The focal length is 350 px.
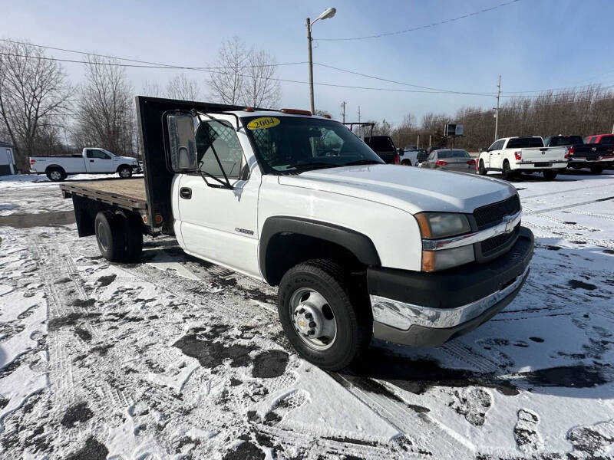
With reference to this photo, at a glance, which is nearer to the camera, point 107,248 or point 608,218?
point 107,248

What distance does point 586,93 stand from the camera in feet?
196

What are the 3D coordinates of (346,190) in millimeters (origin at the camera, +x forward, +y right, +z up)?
(2385, 271, 271)

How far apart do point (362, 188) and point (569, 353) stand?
2.17 metres

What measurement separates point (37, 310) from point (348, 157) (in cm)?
368

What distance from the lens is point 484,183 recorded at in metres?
2.76

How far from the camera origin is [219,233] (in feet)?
11.2

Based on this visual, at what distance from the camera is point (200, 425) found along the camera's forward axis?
2.14 meters

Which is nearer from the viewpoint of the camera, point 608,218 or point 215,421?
point 215,421

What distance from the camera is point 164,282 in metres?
4.49

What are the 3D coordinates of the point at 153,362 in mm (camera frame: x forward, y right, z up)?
(2789, -1228, -1062)

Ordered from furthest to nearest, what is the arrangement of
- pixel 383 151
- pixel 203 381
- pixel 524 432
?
pixel 383 151
pixel 203 381
pixel 524 432

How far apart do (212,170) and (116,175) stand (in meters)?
22.9

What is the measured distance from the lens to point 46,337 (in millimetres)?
3184

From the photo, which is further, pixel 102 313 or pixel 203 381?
pixel 102 313

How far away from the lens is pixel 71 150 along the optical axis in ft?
149

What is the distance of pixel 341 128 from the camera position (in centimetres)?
400

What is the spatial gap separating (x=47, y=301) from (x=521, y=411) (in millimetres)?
4677

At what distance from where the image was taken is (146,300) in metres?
3.96

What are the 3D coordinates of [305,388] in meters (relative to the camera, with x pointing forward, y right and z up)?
(2.46, -0.01, -1.12)

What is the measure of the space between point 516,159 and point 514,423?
1444 cm

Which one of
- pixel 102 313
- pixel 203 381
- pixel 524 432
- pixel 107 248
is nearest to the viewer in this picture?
pixel 524 432

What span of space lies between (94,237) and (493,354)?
7.49 meters
